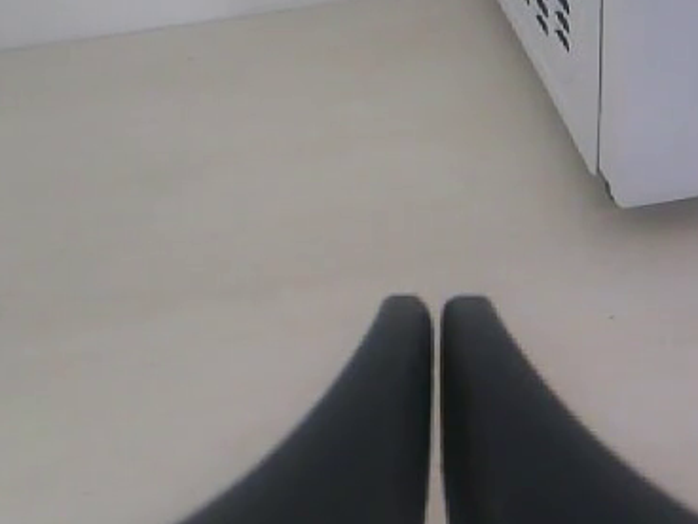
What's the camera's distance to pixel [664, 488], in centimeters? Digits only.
31.7
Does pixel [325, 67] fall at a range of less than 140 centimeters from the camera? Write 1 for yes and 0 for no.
1
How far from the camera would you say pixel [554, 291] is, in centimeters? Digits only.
39.8
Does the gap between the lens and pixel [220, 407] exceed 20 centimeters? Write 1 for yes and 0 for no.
1
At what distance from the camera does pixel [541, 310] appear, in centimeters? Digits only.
39.0
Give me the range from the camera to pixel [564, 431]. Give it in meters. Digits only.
0.083
